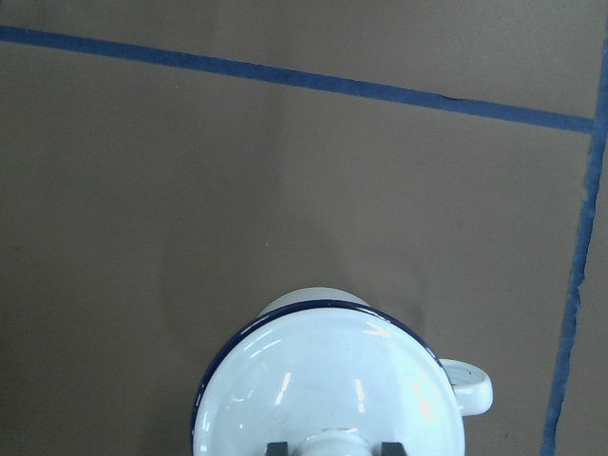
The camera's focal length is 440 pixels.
Answer this for the image: the lid at <323, 381> closer to the camera than point <158, 407>? (Y/N)
Answer: Y
checking depth order, point <522, 334> or point <378, 397> nearer the camera? Tell me briefly.
Answer: Pretty sure it's point <378, 397>.
Depth of point <385, 155> from the viewer? Round it. Tell me briefly.
Answer: 28 cm from the camera.
Point <378, 397> from the lid at <323, 381>, distance? Round it. Tell me briefly.
Answer: Around 2 cm.
Between point <158, 407> and point <11, 132>, how far is it? Round it. Tell me briefly.
Answer: I get 20 cm.
